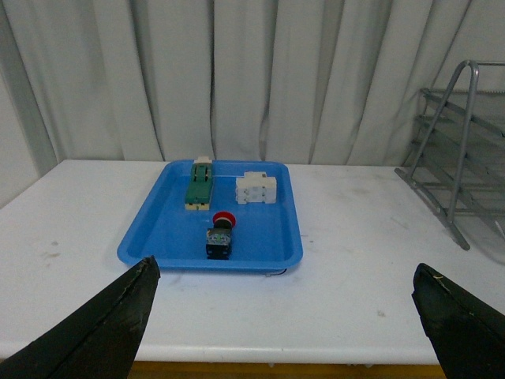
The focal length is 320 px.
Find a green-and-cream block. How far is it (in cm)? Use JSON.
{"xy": [199, 184], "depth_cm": 62.4}
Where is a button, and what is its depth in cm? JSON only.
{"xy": [221, 235], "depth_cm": 47.6}
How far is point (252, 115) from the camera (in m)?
0.68
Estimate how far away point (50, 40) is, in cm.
60.8
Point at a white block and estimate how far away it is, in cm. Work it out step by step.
Position in the image: (257, 189)
Endpoints: (236, 187), (276, 187)
Size in pixels = 276 − 236 = 40 px
Actual size ≈ 7.6 cm
Depth = focal length × actual size / size in pixels = 320 × 7.6 / 40 = 60.8 cm
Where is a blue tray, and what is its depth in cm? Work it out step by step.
Position in the image: (158, 237)
Endpoints: (139, 211), (297, 220)
Size in pixels = √((297 − 139)² + (220 − 211)²) = 158 px
Actual size ≈ 26.5 cm
Depth = focal length × actual size / size in pixels = 320 × 26.5 / 158 = 53.7 cm
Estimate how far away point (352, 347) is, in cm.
36.2
